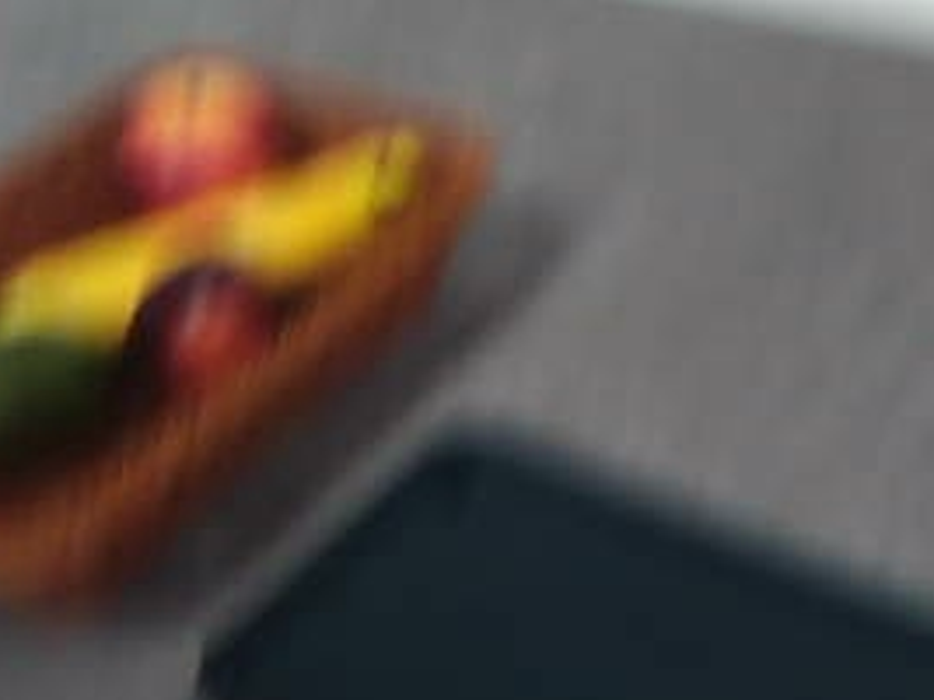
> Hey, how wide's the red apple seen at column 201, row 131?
Approximately 2.8 in.
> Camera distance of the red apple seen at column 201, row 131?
Close to 27.0 in.
